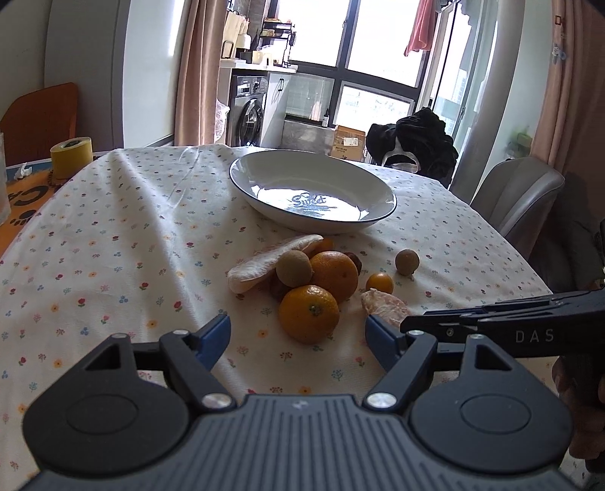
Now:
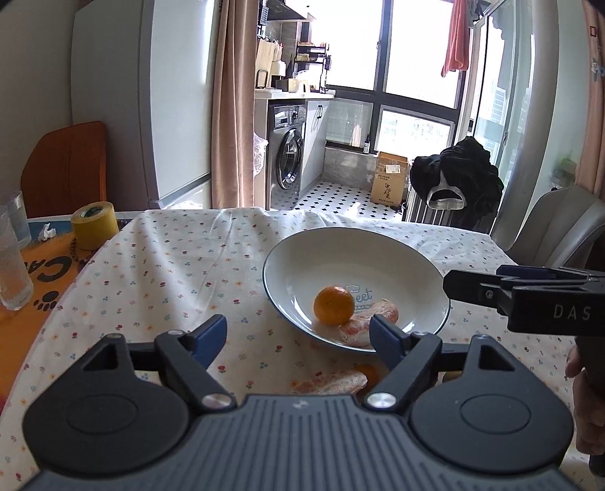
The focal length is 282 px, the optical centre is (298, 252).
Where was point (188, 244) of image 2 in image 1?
[159, 167]
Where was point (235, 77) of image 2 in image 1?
[203, 44]
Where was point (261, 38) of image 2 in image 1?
[230, 11]
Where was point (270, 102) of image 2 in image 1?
[234, 71]
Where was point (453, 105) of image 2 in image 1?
[414, 84]
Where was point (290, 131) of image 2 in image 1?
[251, 101]
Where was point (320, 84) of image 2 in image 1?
[283, 58]
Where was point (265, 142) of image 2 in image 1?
[226, 108]
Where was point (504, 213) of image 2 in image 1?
[458, 180]
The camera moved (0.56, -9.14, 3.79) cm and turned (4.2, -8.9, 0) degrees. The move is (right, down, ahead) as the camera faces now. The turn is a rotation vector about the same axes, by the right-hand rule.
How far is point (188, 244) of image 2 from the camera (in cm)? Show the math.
Match in image 1: (159, 167)
Lens distortion: too large to triangulate
Estimated depth ≈ 38.7 cm
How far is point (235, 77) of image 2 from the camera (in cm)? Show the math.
Match in image 1: (203, 44)
Lens distortion: too large to triangulate
Estimated depth ≈ 98.5 cm
